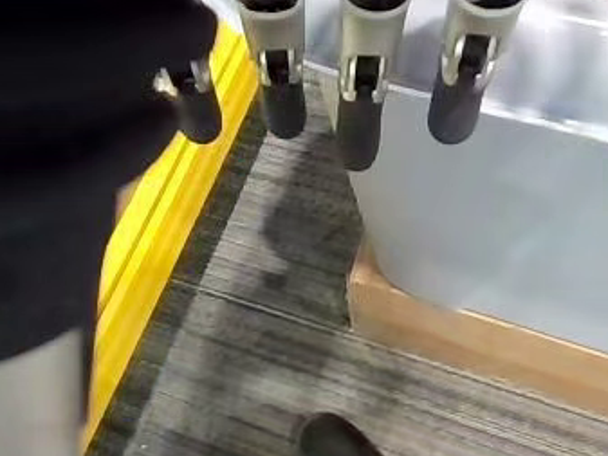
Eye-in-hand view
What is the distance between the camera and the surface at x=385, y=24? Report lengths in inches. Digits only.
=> 5.4
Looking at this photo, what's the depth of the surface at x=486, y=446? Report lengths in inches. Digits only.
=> 22.3
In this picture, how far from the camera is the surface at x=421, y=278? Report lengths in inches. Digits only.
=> 16.0
